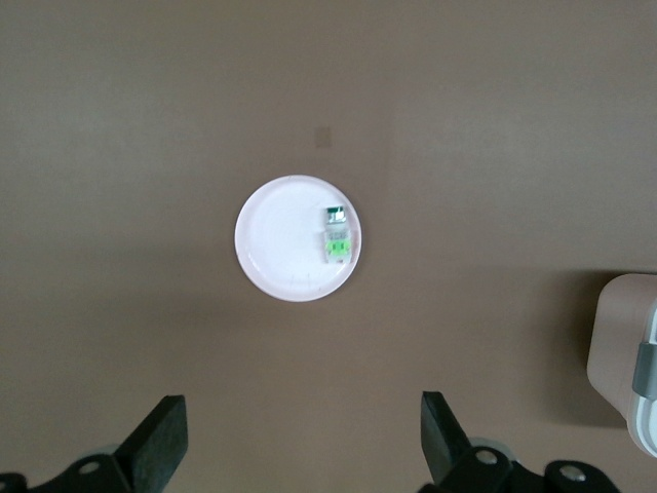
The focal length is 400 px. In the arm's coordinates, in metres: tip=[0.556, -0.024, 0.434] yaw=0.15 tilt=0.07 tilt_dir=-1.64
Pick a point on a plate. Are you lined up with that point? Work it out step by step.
Plate: at (281, 221)
Going straight down, the gripper lands at: (329, 249)
Offset right in the image ~ -0.070 m
Offset up in the image ~ 0.040 m
Image right, in the arm's axes = (cos(yaw), sin(yaw)) = (cos(0.15), sin(0.15)) = (0.989, 0.149)
Image up, in the arm's axes = (-sin(yaw), cos(yaw)) = (-0.149, 0.989)
Move = offset right * image right + offset up * image up = -0.070 * (0.989, 0.149) + 0.040 * (-0.149, 0.989) = (-0.075, 0.029) m
New position = tip + move = (0.556, -0.024) + (-0.075, 0.029) = (0.481, 0.005) m
Length of the move = sqrt((-0.075)**2 + 0.029**2) = 0.080 m
Lined up (within 0.02 m)? 0.080 >= 0.02, so no
